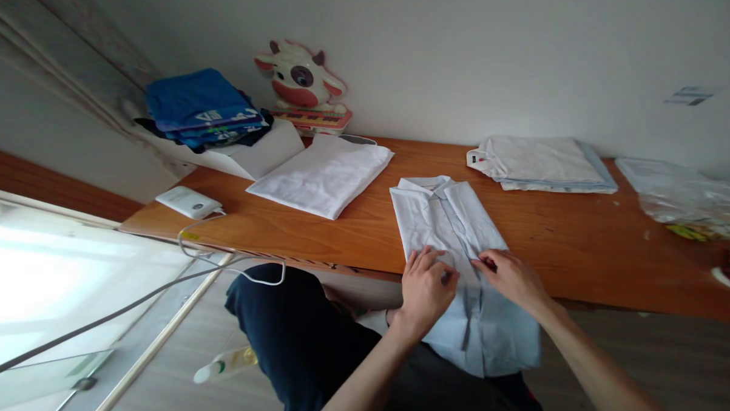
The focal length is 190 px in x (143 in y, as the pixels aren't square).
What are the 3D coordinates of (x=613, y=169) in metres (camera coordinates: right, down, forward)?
(0.828, -0.159, 0.521)

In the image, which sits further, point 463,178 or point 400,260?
point 463,178

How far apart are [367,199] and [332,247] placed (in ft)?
0.605

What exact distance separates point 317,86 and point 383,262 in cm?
64.4

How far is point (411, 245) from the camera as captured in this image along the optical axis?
0.409 metres

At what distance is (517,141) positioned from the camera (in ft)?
1.810

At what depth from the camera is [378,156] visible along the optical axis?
57.9 centimetres

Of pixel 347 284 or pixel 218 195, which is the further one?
pixel 347 284

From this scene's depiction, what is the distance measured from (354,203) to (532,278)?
420mm

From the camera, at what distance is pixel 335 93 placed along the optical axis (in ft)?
1.832

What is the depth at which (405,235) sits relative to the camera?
1.388ft

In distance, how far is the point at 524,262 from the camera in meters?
0.314

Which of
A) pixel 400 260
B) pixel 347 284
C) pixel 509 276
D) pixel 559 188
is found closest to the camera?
pixel 509 276

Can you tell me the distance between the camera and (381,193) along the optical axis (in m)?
0.517

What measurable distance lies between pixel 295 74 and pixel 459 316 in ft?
3.022

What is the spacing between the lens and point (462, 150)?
615 millimetres

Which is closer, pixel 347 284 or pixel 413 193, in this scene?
pixel 413 193

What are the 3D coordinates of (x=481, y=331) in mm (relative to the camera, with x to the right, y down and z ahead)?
(252, 362, 384)

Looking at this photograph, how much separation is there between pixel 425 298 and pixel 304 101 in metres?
0.743

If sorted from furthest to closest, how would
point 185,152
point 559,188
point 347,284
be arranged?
point 347,284
point 185,152
point 559,188

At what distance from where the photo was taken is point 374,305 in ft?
2.525

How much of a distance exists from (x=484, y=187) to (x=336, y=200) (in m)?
0.422

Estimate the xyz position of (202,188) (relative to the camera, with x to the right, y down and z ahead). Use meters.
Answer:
(-0.451, -0.064, 0.592)
